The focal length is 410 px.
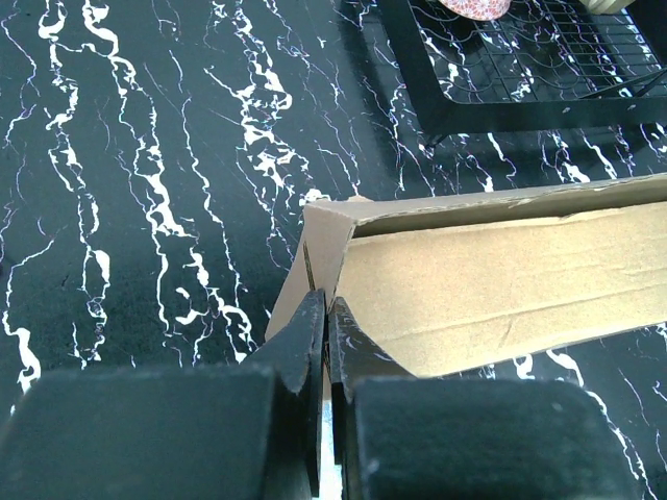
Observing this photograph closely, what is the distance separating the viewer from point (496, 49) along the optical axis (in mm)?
514

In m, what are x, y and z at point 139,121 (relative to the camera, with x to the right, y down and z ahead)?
(-0.176, -0.119, 0.361)

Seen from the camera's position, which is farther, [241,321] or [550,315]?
[241,321]

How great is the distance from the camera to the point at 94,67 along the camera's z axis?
1.215 feet

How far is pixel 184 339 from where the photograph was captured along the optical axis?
12.04 inches

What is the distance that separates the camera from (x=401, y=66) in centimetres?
42.8

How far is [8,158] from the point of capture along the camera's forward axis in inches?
12.70

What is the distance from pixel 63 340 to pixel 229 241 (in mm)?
139

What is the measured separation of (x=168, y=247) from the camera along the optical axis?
12.89 inches

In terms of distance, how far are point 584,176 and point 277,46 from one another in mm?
377

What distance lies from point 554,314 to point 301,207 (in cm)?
22.7

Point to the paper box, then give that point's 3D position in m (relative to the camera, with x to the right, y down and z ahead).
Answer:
(490, 292), at (0.076, 0.019, 0.197)

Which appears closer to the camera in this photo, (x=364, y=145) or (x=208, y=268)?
(x=208, y=268)

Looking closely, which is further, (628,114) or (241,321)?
(628,114)

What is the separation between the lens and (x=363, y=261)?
180 mm

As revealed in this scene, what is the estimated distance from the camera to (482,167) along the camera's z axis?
0.436 meters

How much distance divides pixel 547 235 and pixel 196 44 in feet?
1.237

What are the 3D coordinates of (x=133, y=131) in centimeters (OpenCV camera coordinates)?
(-17.8, -10.8, 35.6)
